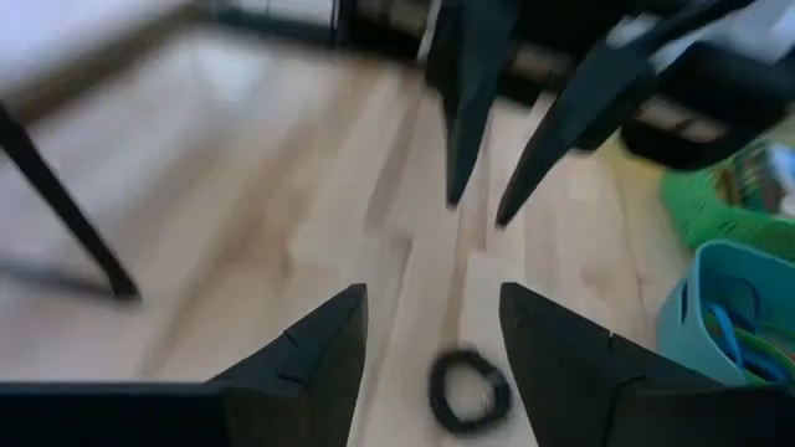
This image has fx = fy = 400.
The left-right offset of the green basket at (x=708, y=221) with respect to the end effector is 22.7cm right.
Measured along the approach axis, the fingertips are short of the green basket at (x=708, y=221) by 19.5cm.
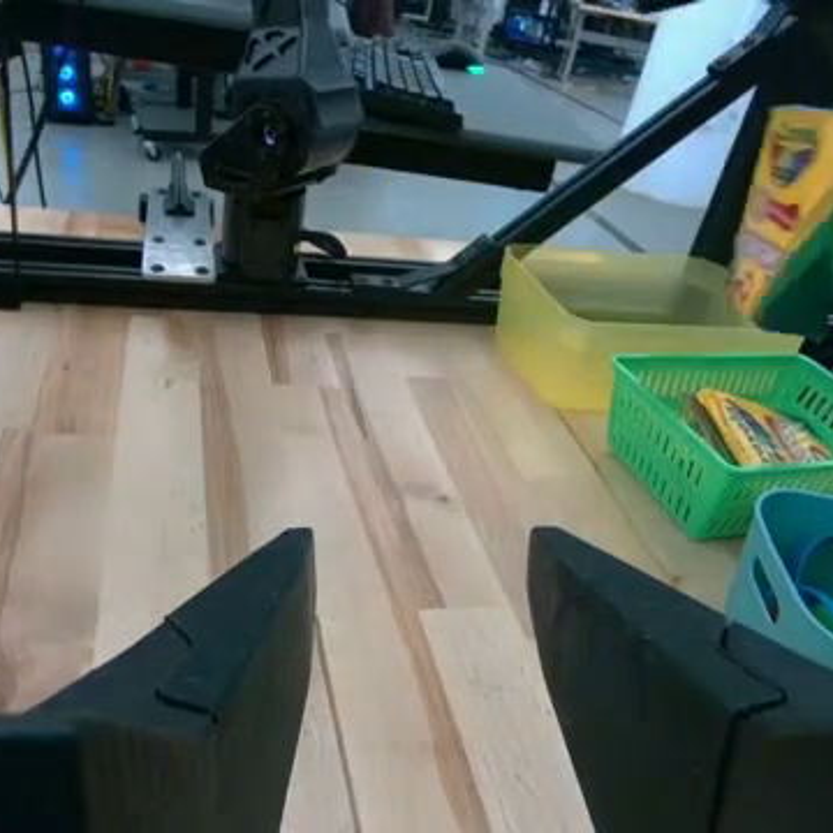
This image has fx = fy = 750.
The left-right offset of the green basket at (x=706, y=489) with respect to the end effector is 16.1cm right.
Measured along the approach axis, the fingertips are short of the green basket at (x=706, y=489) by 24.3cm.
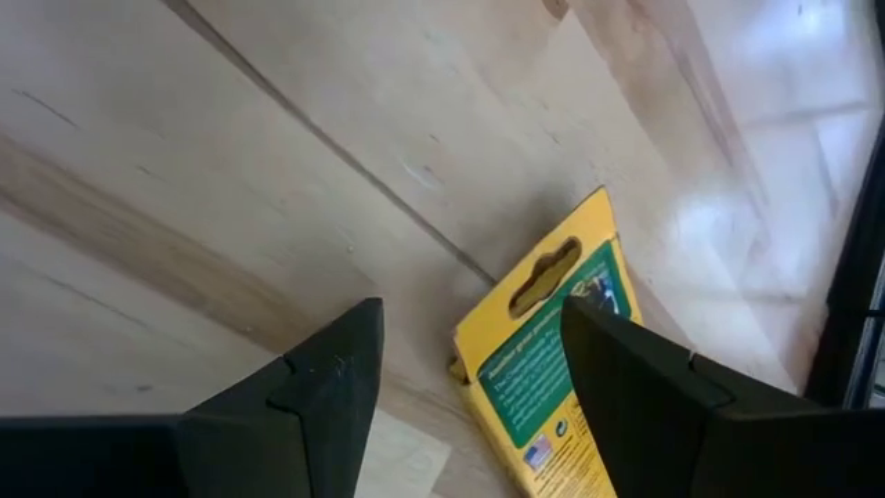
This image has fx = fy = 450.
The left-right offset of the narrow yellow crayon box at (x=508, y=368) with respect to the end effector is 1.0cm right.
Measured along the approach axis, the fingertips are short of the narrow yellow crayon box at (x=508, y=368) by 1.9cm.
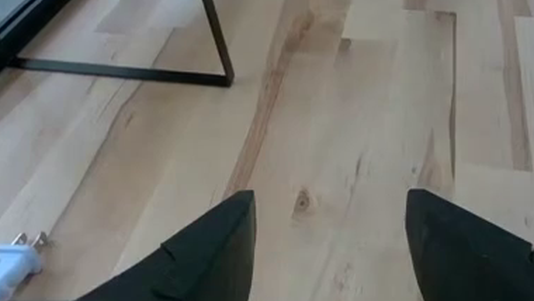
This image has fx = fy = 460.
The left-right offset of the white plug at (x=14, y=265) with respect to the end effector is 15.4cm left.
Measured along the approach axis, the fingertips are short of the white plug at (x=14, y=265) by 9.8cm.
